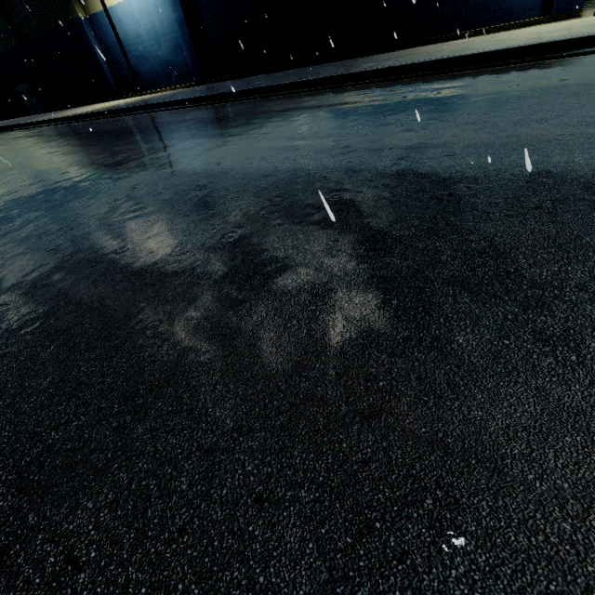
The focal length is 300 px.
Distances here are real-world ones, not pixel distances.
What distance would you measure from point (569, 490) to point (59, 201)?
20.2ft

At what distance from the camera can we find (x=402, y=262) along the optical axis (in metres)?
1.97

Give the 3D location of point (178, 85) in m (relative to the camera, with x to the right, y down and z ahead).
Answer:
(-8.68, -15.50, 21.80)

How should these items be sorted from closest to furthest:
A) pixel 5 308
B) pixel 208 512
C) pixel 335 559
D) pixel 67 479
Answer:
pixel 335 559 → pixel 208 512 → pixel 67 479 → pixel 5 308

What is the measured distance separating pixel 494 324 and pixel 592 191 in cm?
172

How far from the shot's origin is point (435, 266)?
1.89m

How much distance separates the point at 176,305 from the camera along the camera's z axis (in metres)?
2.04

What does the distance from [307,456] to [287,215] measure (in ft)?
7.15

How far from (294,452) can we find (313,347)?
1.74 feet

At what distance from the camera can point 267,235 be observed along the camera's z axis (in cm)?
258

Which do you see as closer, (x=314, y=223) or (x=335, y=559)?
(x=335, y=559)

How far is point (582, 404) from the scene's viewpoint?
1.13m

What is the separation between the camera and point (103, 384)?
5.29 ft

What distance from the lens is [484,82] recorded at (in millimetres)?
5863

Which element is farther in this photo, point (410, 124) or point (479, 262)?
point (410, 124)

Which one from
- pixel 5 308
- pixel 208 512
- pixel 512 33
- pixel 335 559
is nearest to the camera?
pixel 335 559

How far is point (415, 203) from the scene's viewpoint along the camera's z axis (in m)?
2.57

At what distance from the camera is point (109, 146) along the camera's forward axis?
780cm

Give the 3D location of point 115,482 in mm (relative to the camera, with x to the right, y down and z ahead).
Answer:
(-736, 751, 1204)

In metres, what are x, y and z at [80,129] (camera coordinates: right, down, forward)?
(-9.12, -7.05, 12.49)

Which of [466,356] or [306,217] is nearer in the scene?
[466,356]

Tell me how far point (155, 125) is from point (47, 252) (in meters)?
8.08

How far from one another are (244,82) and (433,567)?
16633 millimetres
